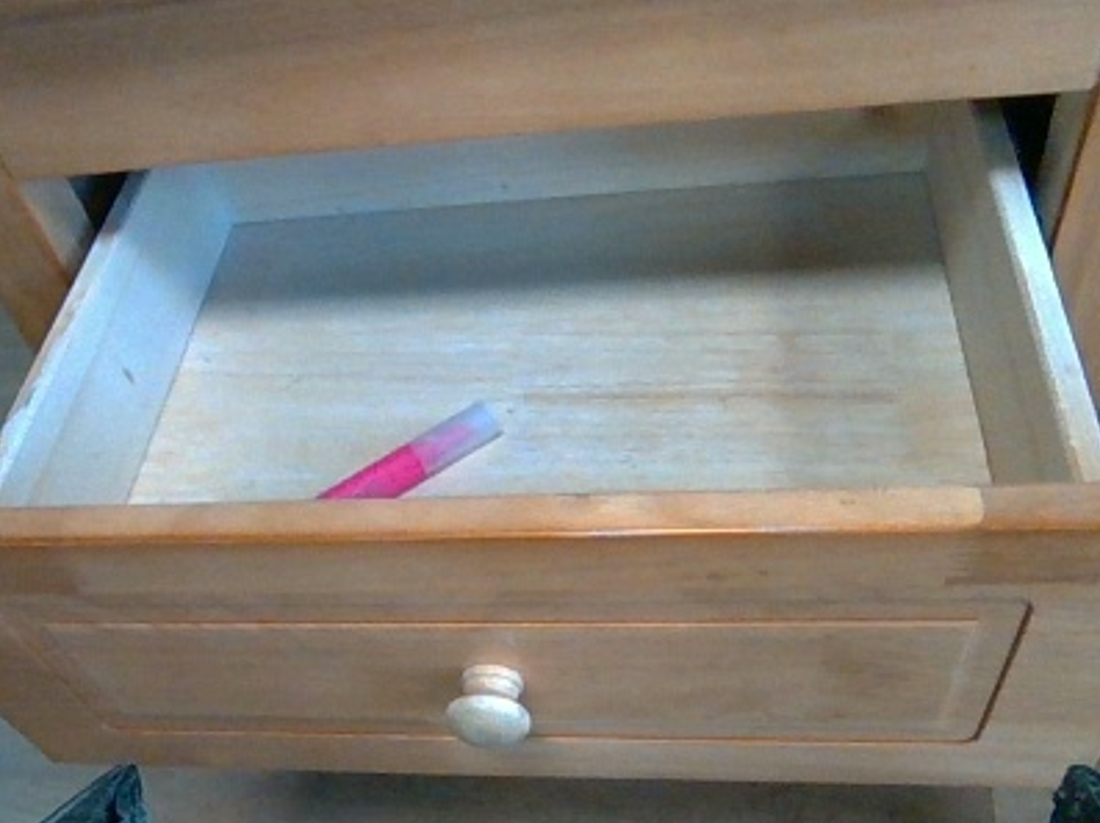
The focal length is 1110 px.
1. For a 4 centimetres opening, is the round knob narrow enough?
yes
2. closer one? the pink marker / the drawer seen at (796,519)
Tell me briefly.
The drawer sits closer.
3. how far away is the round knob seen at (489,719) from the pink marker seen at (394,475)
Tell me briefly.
14 centimetres or so.
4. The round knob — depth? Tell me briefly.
Around 32 centimetres.
